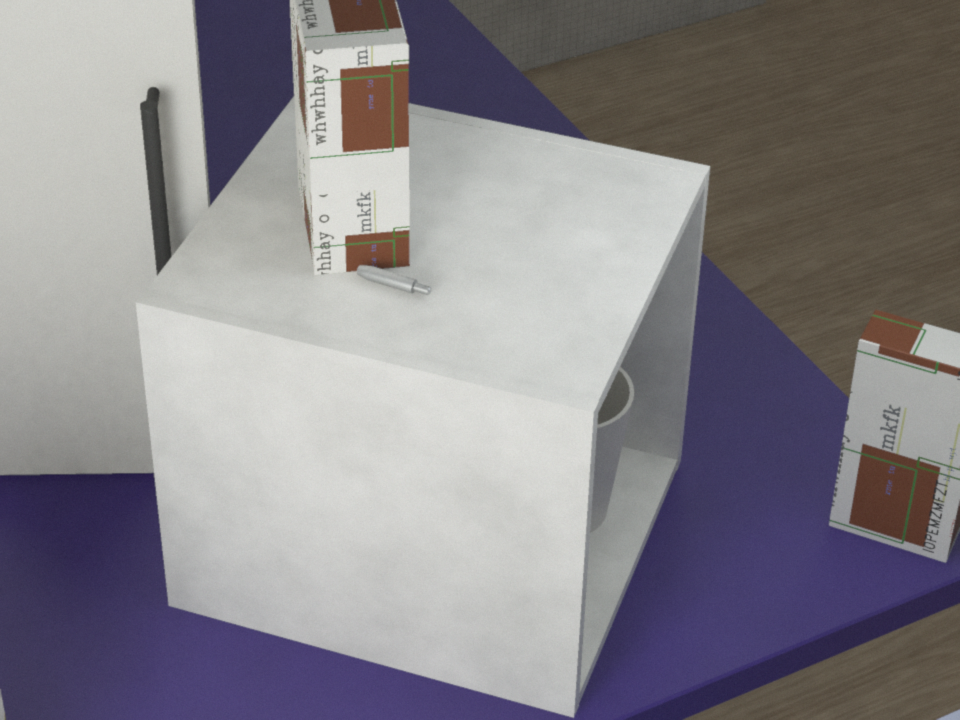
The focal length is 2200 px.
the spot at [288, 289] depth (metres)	1.36
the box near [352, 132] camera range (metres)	1.31
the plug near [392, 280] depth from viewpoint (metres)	1.36
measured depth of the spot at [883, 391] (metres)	1.50
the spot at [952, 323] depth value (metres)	3.27
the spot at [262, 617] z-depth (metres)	1.49
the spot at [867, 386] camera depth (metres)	1.50
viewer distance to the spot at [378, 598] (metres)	1.44
